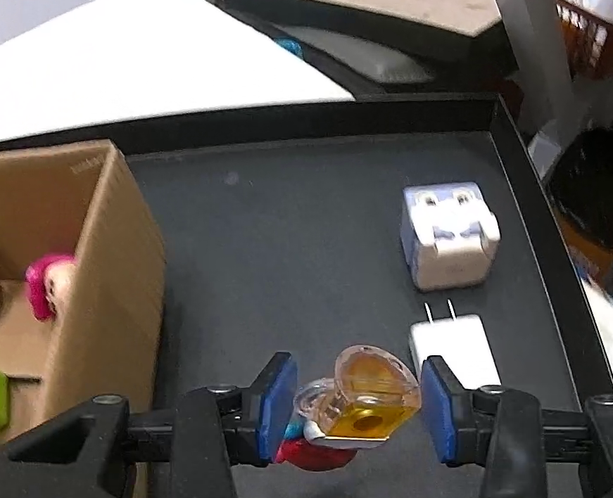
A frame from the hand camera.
Comparing the spot at x=235, y=364 and the black tray located at x=274, y=212, the more distant object is the black tray located at x=274, y=212.
Comparing the spot at x=589, y=389 and the spot at x=428, y=162, the more distant object is the spot at x=428, y=162.
Comparing the spot at x=175, y=282 and the grey-blue cube toy located at x=450, y=237, the more distant object is the spot at x=175, y=282.
Comparing the spot at x=556, y=64 and the spot at x=227, y=6, the more distant object is the spot at x=227, y=6.
As the crow flies, the grey-blue cube toy located at x=450, y=237 to the black tray located at x=274, y=212 is 11.3cm.
The z-distance from the camera to the spot at x=315, y=375 is 24.6cm.
Straight-line distance, the spot at x=175, y=282 to the spot at x=235, y=364: 6.3cm.
